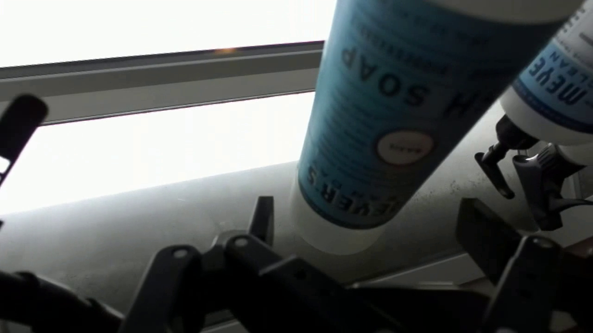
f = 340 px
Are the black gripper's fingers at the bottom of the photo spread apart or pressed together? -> The gripper's fingers are spread apart.
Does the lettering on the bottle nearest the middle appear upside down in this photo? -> Yes, its lettering appears upside down.
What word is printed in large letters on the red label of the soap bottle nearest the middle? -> The label is blue; it says "SOAP".
How far away does the blue label at pixel (562, 87) sit from the point where this was shot? In inches, please. -> 7
